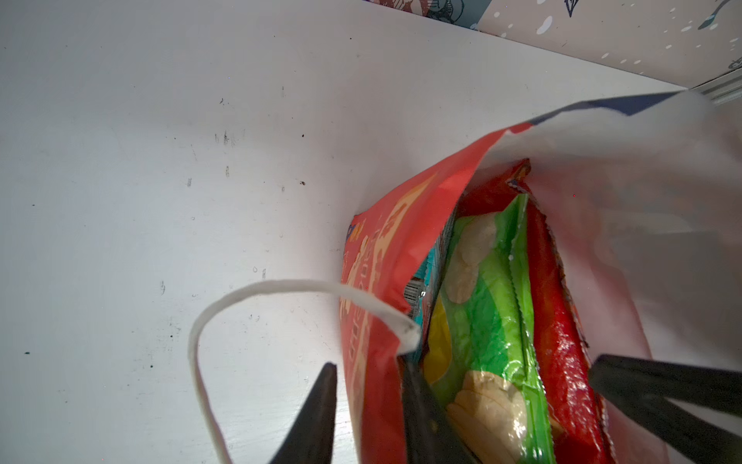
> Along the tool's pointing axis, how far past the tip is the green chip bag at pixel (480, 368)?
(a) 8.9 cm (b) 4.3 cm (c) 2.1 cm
b
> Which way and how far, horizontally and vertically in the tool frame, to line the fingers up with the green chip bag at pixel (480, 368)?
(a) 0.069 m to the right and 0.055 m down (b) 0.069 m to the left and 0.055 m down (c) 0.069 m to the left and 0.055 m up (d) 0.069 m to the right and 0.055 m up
a
